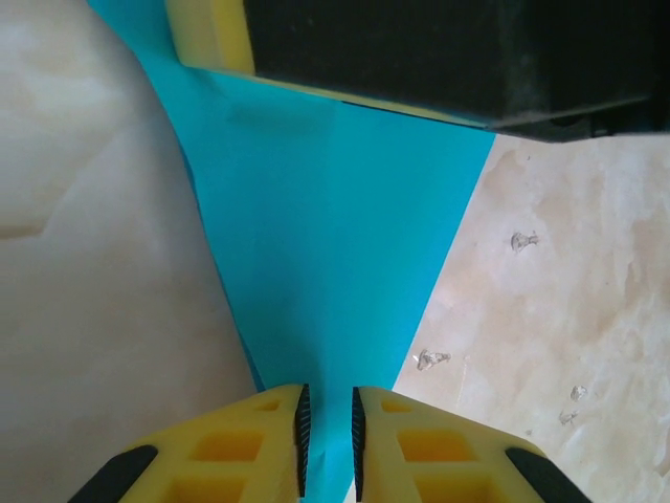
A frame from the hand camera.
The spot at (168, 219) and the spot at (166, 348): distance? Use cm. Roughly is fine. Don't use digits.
Three centimetres
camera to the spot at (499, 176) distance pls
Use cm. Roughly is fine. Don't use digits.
Thirteen centimetres
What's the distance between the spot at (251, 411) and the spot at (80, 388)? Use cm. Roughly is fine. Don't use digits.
Four centimetres
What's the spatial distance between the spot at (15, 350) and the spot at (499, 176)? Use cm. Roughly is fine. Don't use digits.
Fourteen centimetres
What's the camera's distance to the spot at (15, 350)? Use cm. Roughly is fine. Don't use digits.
Eight centimetres
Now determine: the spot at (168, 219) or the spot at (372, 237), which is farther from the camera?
The spot at (372, 237)
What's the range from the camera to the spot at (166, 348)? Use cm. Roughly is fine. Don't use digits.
Nine centimetres
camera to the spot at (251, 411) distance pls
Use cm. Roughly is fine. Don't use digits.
Eight centimetres
